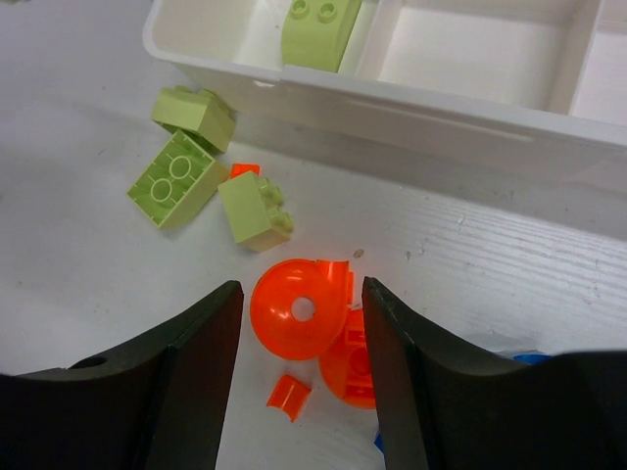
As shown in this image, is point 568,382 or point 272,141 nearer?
point 568,382

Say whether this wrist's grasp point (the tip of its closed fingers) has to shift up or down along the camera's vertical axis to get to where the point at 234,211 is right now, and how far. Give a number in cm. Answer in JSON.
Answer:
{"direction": "up", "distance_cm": 3.1}

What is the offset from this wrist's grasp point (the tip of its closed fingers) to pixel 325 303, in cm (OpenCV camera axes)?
(1.0, 1.2, 3.5)

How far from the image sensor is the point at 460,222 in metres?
0.19

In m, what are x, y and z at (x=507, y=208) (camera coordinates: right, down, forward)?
(0.093, -0.014, 0.186)

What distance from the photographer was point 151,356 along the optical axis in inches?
3.01

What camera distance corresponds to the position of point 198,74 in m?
0.18

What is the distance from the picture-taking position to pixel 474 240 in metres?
0.19

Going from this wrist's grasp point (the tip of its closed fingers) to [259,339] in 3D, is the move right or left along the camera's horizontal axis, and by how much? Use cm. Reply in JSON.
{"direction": "left", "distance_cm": 2.2}

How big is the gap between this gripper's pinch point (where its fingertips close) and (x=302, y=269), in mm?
39

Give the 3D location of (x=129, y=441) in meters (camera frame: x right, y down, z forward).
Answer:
(-0.030, 0.032, 0.061)

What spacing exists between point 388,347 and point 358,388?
92 millimetres

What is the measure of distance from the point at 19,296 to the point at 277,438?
0.19 m

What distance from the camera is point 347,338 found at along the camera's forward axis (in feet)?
0.58

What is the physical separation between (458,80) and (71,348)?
26.8 centimetres

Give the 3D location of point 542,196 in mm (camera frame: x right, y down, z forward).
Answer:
(108, -20, 183)

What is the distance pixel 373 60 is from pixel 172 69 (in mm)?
133

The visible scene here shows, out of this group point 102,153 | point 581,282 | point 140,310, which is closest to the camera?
point 581,282

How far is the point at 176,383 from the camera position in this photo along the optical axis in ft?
0.26

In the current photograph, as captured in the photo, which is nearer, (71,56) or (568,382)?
(568,382)

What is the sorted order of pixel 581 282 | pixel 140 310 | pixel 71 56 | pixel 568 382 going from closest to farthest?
pixel 568 382 → pixel 581 282 → pixel 140 310 → pixel 71 56

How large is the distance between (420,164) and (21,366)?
10.53 inches

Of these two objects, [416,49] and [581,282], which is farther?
[416,49]

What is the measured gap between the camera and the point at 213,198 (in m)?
0.22

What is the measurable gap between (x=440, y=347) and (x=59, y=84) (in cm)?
30.8

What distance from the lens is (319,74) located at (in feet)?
0.49

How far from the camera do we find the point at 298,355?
0.18 m
